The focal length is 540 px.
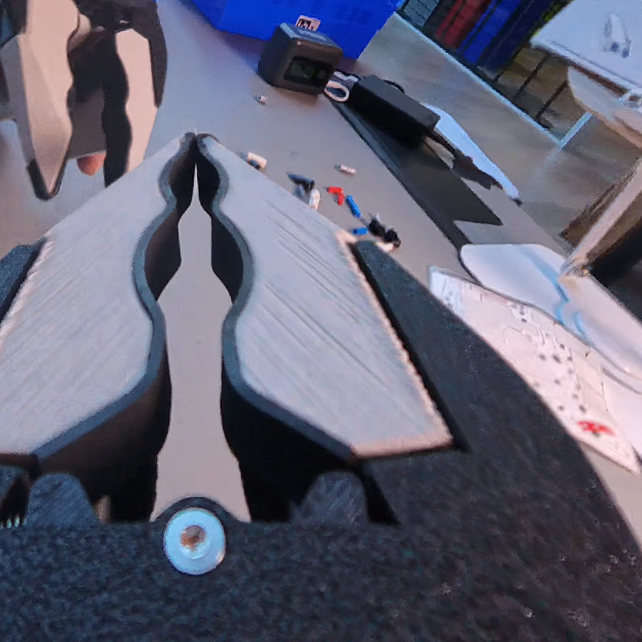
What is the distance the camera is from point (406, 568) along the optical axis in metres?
0.060

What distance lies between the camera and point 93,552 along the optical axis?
0.053m

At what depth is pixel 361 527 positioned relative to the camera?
6.2 centimetres

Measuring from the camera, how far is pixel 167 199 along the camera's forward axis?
0.101m

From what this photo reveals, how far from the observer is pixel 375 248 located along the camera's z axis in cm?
9.9

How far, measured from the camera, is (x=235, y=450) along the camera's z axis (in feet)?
0.275
